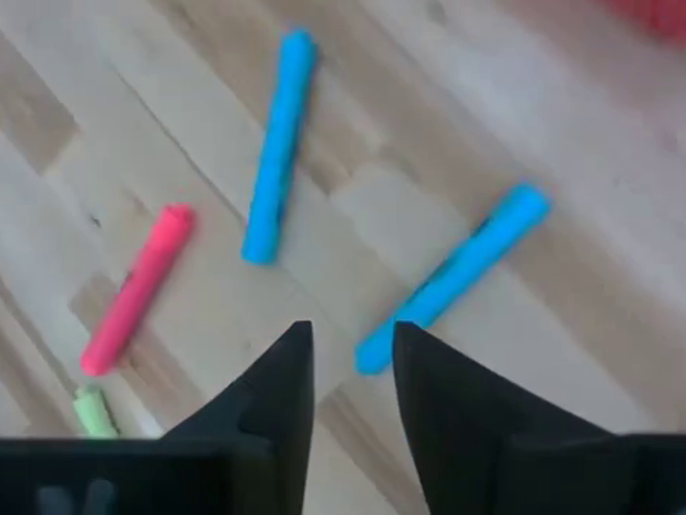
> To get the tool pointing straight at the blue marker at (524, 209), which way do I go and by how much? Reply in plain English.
In the wrist camera view, aligning the jaws with the blue marker at (524, 209) takes a move of 0.085 meters right and 0.002 meters up.
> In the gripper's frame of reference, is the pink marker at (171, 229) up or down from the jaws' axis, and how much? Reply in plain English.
The up/down offset of the pink marker at (171, 229) from the tool axis, in the end effector's frame, is 0.023 meters down.
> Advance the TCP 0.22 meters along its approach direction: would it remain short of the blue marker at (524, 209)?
no
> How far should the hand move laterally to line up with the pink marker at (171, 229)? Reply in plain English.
Centering the tool tip on the pink marker at (171, 229) calls for a sideways translation of 0.088 meters left.
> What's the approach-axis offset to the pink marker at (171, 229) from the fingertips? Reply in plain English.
Along where the gripper points, the separation between its tips and the pink marker at (171, 229) is 0.157 meters.
